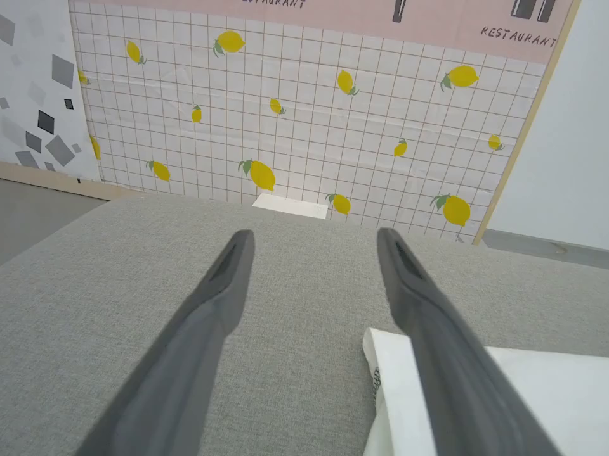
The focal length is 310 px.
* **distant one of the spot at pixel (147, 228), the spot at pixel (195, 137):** The spot at pixel (195, 137).
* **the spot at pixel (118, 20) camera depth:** 80.6 centimeters.
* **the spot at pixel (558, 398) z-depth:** 23.8 centimeters.
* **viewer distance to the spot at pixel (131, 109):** 93.5 centimeters.
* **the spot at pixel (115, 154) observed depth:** 102.6 centimeters.
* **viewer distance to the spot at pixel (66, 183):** 112.4 centimeters.
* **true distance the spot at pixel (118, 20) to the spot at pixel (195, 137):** 36.2 centimeters.
